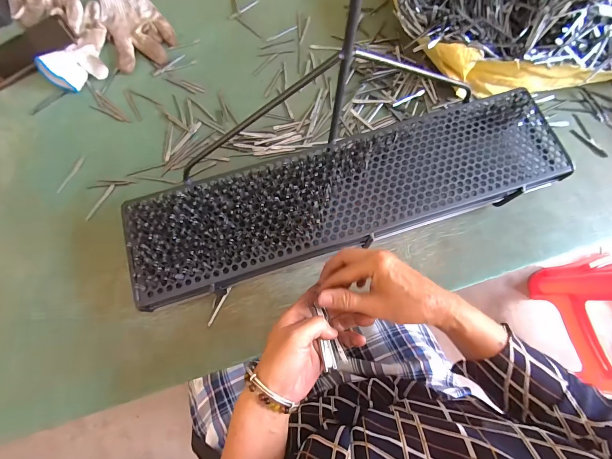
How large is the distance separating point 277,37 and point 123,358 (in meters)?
0.58

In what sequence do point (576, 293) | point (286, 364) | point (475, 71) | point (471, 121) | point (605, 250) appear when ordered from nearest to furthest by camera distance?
1. point (286, 364)
2. point (471, 121)
3. point (475, 71)
4. point (576, 293)
5. point (605, 250)

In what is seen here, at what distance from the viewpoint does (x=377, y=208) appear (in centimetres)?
40.9

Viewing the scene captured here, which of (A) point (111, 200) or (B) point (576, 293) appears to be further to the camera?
(B) point (576, 293)

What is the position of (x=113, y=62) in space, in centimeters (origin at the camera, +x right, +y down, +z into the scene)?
(-34.0, -29.6, 54.7)

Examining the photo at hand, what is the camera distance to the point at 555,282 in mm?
990

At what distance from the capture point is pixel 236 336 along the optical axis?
428mm

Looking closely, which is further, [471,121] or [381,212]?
[471,121]

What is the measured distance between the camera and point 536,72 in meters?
0.49

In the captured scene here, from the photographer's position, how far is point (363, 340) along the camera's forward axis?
0.32m

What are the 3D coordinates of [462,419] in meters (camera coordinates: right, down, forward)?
(0.150, 0.182, 0.295)

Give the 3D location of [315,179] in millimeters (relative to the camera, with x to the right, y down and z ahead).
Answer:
(13, -66, 405)

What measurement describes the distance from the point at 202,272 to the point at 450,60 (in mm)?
495

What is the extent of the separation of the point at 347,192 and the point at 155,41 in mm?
456

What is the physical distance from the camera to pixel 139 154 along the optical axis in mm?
506

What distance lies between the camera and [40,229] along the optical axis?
0.46m

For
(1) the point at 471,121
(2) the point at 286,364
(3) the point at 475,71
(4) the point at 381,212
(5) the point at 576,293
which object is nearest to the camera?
(2) the point at 286,364

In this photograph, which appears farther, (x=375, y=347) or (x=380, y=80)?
(x=380, y=80)

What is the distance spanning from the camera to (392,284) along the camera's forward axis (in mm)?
303

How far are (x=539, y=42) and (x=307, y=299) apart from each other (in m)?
0.56

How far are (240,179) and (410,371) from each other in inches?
13.94

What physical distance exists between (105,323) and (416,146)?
498mm

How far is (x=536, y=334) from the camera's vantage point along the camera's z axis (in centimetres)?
102.3
